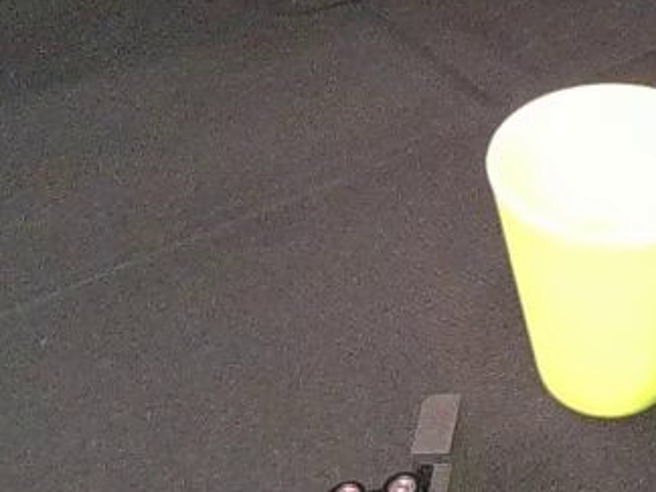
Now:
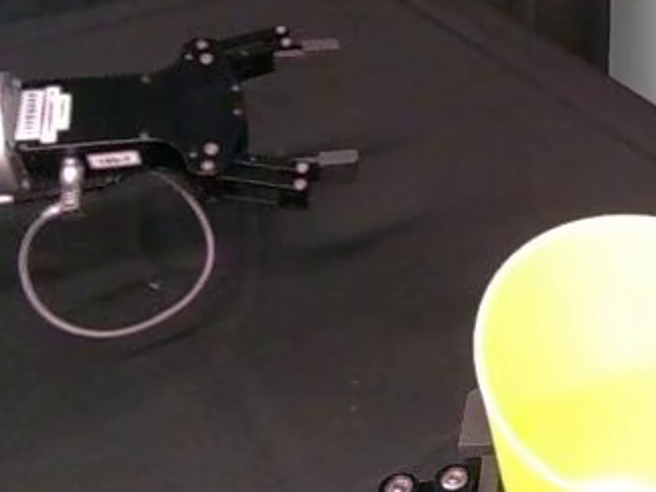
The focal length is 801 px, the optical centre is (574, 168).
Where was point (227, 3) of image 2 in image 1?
out of view
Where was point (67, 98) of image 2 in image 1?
out of view
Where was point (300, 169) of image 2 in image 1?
out of view
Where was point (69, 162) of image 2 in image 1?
out of view
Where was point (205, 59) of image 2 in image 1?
out of view
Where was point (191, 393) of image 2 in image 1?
[372, 33]
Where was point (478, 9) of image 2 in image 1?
out of view
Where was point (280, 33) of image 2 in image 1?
out of view
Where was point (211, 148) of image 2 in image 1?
out of view
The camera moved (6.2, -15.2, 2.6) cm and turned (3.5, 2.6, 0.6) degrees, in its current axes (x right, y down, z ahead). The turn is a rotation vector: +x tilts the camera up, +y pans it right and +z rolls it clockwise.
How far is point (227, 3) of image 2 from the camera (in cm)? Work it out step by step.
Match in image 1: out of view, so can't triangulate
Depth: about 74.2 cm
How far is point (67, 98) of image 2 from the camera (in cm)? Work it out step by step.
Match in image 1: out of view, so can't triangulate
Depth: about 37.3 cm
